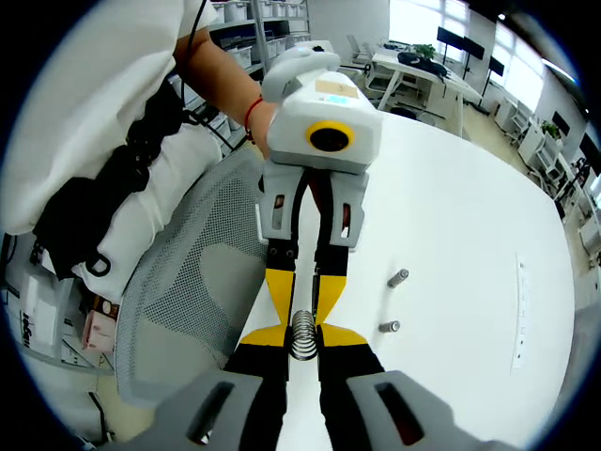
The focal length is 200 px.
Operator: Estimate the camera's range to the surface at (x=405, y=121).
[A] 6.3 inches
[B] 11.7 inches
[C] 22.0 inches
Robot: C
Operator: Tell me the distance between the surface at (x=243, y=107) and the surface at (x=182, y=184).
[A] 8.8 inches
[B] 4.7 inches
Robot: B
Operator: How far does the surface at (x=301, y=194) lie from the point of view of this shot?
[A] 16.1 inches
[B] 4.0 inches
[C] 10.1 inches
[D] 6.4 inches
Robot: D
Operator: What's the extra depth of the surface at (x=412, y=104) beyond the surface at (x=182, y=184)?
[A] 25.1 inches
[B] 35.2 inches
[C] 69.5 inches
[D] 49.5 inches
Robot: C
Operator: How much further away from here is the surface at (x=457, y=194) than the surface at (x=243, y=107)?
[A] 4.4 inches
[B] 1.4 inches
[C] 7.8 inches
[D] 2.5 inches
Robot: C
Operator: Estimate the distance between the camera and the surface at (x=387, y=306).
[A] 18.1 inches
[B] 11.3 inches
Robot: B
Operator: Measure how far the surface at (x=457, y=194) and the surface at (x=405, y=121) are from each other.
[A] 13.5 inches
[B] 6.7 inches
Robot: A
